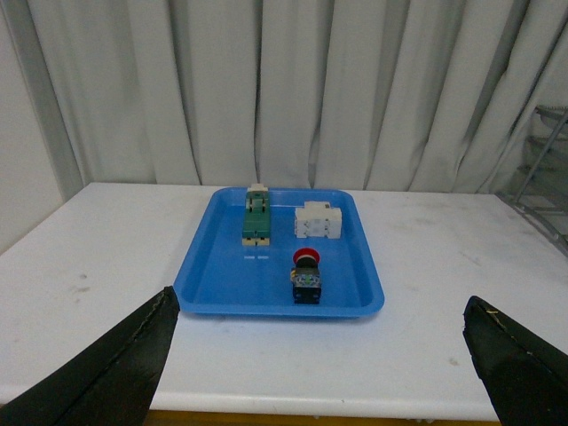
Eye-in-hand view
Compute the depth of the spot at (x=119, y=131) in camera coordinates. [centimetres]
69.1cm
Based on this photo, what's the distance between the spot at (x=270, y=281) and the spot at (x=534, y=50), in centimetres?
57.2cm
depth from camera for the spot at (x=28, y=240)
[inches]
22.9in
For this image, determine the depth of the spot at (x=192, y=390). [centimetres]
35.9cm
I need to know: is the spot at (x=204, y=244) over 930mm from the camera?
no
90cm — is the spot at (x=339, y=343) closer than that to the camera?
yes
